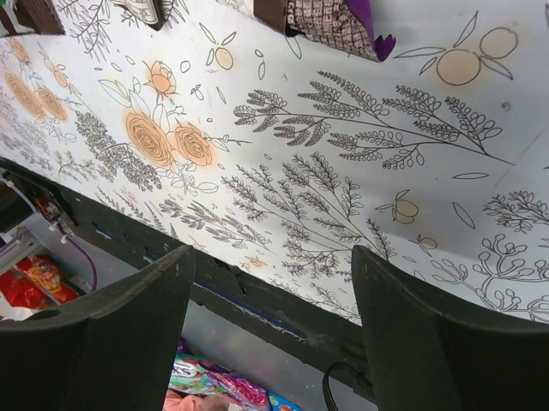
Input: The surface at x=305, y=288 and the surface at x=305, y=385: which one is nearer to the camera? Reply in plain English.
Output: Of the surface at x=305, y=288 and the surface at x=305, y=385, nearest the camera position is the surface at x=305, y=288.
Input: What's the camera depth reading for the surface at x=295, y=258? Reply in plain English.
Output: Looking through the camera, the surface at x=295, y=258 is about 0.215 m away.
Input: What's the range from the camera to the surface at x=126, y=38? Reply in plain English.
Output: The surface at x=126, y=38 has a depth from the camera of 0.165 m.
Input: How far off is the surface at x=381, y=366 from whoever took this picture? Reply in plain English.
Output: Relative to the camera, the surface at x=381, y=366 sits at a depth of 0.106 m.
Input: Who's closer to the camera, the surface at x=271, y=144 or the surface at x=332, y=101? Reply in plain English.
Output: Between the surface at x=271, y=144 and the surface at x=332, y=101, the lens is nearest to the surface at x=332, y=101.
Input: If I drew a straight line from the surface at x=126, y=38 to the surface at x=381, y=366, how long would it be? Reply in plain English.
Output: The surface at x=126, y=38 and the surface at x=381, y=366 sit about 0.182 m from each other.
